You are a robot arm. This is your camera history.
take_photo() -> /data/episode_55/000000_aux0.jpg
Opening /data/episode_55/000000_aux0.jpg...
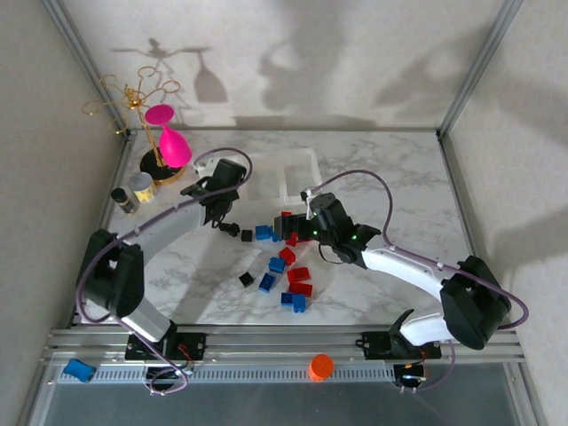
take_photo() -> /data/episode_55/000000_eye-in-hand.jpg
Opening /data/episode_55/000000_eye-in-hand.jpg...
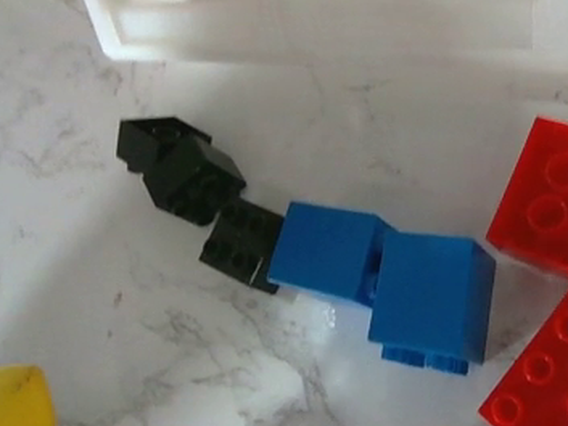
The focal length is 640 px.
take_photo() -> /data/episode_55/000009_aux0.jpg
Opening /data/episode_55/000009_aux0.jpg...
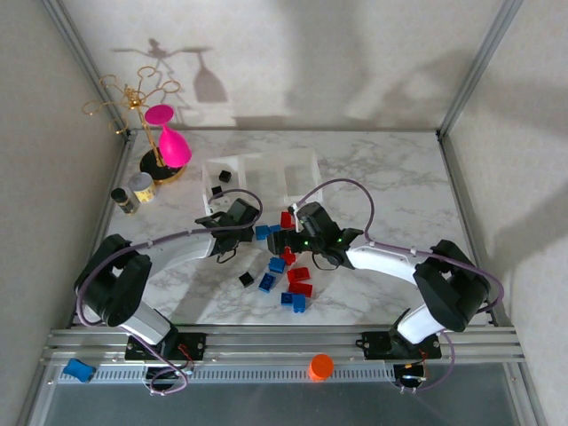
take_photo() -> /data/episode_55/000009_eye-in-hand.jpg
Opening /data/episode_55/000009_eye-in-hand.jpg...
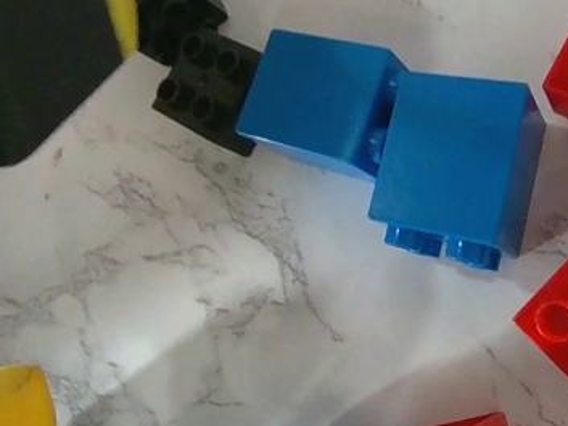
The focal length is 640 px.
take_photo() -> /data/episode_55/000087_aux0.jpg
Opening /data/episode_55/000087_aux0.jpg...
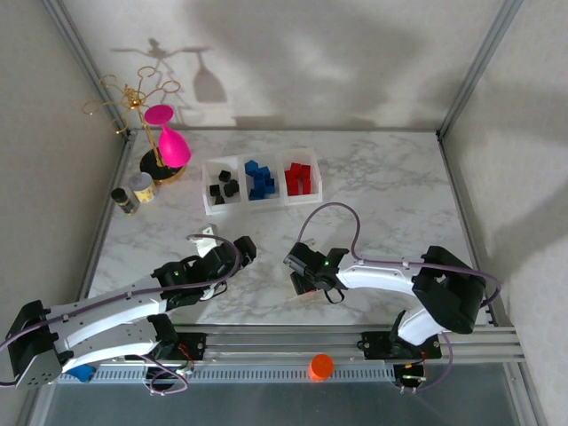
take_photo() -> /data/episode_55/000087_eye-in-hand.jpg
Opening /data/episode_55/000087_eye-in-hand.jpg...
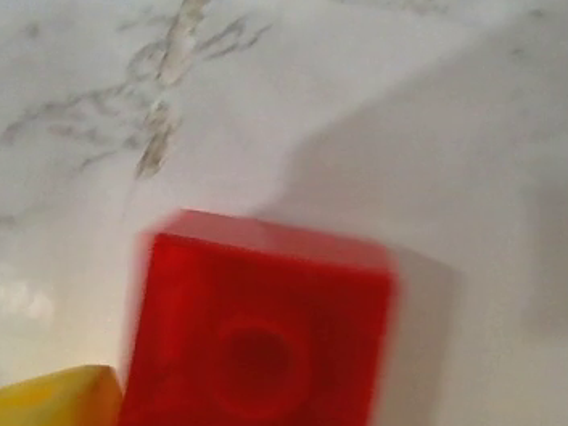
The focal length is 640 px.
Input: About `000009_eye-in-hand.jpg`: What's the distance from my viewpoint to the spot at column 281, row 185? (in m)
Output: 0.204
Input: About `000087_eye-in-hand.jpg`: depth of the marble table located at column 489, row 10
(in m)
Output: 0.093
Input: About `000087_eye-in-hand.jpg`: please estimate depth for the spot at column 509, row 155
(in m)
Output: 0.096
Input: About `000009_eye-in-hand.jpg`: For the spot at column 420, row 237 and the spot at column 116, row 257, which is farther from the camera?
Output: spot at column 116, row 257
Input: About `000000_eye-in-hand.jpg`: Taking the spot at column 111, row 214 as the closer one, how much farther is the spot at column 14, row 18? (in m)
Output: 0.119
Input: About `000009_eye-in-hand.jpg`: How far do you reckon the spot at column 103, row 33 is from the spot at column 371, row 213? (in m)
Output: 0.073
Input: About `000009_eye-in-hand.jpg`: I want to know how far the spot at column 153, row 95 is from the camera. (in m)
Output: 0.240
